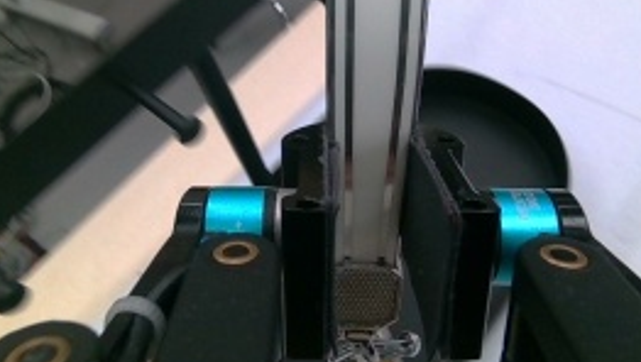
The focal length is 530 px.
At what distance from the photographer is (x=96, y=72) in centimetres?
16.7

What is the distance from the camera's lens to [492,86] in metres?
0.335

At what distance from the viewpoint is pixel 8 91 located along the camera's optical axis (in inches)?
55.29

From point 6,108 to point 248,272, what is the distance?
1555 mm

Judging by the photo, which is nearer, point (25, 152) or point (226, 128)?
point (25, 152)

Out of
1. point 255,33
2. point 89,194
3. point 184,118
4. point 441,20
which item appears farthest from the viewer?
point 255,33

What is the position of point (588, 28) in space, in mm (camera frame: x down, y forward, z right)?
(-111, 376, 193)

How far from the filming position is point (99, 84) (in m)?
0.169

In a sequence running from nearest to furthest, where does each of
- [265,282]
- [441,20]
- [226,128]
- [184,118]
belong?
[265,282], [184,118], [226,128], [441,20]

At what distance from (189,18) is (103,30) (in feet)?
4.535

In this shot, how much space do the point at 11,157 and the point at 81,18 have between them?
1.450 meters

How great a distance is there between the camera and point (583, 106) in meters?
0.346

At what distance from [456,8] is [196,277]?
15.53 inches

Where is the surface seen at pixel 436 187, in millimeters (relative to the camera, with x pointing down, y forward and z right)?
(1, 81, 18)

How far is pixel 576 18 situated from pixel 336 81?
366mm

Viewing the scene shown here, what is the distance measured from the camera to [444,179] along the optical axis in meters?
0.085

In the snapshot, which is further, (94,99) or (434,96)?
(434,96)

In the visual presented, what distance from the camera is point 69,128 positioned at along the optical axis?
16.9 cm

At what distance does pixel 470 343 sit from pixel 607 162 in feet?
0.943

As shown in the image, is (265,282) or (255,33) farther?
(255,33)

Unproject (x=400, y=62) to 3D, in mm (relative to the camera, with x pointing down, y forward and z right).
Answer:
(-19, 83, 13)

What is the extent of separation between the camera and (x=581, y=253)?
71mm

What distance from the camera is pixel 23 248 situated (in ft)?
3.811
